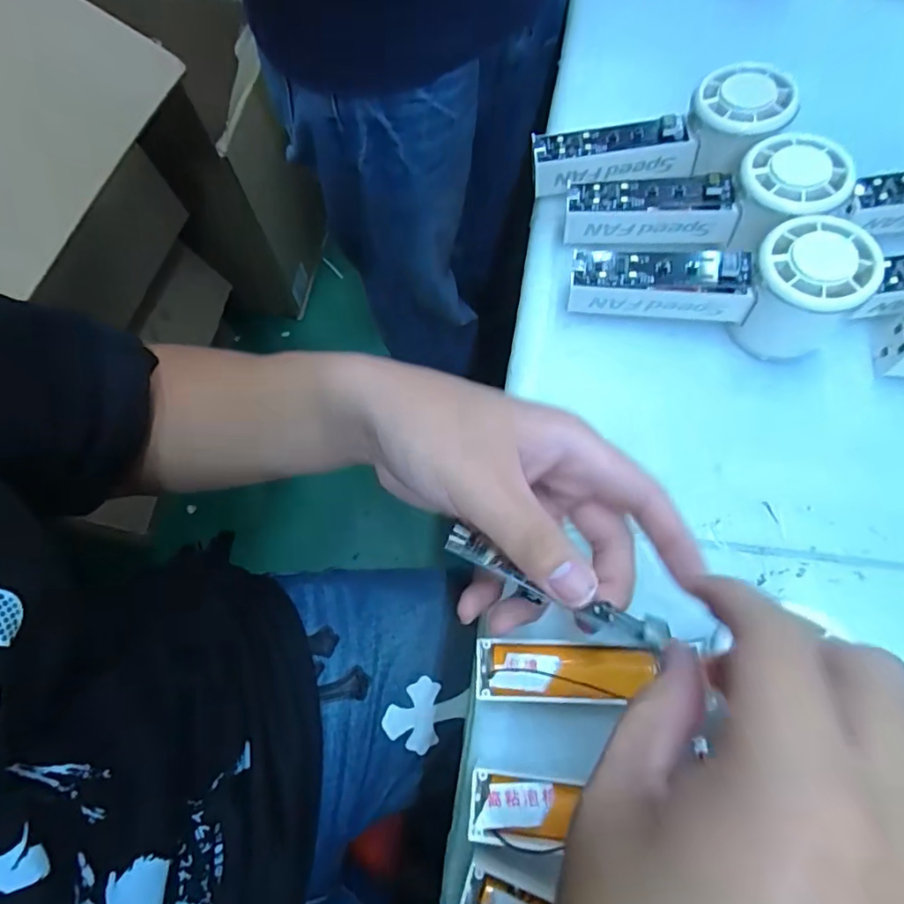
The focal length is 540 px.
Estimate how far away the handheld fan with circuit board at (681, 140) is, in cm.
33.7
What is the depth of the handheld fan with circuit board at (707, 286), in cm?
30.2
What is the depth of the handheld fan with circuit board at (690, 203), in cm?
32.1
